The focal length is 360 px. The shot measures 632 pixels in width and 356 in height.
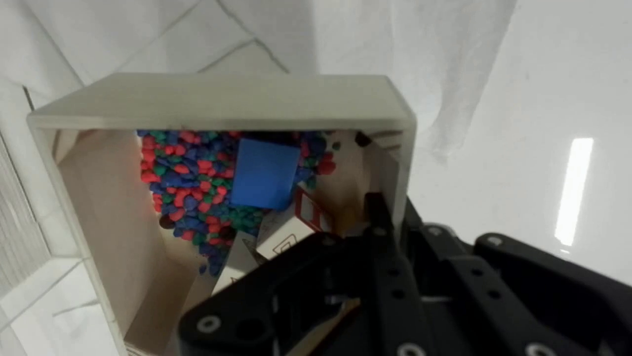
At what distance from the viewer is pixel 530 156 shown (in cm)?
24.4

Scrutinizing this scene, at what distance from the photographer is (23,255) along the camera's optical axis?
1.024 feet

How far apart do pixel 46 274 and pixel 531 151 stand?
415mm

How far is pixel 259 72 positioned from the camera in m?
0.241

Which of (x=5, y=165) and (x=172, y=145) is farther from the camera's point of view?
(x=5, y=165)

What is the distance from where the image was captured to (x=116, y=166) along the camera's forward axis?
18.3 centimetres

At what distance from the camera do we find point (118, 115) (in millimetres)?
124

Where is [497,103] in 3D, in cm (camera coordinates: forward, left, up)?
(23.3, -11.5, 4.9)

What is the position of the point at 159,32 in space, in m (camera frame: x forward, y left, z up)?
(0.238, 0.104, 0.096)

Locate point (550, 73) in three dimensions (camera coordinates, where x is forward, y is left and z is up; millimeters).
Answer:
(223, -143, 65)

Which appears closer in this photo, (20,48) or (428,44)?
(428,44)

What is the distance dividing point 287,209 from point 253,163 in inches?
1.29

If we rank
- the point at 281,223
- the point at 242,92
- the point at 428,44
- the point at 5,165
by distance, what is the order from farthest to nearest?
the point at 5,165 → the point at 428,44 → the point at 281,223 → the point at 242,92

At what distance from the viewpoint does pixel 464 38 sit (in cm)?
22.0

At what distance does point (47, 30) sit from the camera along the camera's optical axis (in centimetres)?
24.5

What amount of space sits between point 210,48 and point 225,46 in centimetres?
1.1

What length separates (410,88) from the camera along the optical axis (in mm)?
234

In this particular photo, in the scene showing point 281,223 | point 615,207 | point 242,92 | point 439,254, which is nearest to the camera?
point 439,254

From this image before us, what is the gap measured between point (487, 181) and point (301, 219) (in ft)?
0.461

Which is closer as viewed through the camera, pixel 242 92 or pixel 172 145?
pixel 242 92

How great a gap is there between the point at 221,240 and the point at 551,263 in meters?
0.184

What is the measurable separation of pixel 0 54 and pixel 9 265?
173mm

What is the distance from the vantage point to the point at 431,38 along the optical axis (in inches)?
8.75
